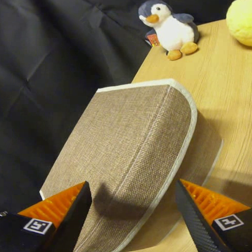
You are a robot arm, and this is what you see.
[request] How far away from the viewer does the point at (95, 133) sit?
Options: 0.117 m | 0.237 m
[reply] 0.237 m
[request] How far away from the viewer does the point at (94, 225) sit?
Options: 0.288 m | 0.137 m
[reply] 0.137 m
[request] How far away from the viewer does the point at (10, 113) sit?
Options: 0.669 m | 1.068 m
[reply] 0.669 m
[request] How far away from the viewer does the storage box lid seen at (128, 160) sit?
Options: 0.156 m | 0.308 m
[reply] 0.156 m
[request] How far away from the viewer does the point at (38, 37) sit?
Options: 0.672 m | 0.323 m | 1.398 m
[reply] 0.672 m
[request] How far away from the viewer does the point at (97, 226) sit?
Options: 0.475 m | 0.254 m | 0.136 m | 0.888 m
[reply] 0.136 m
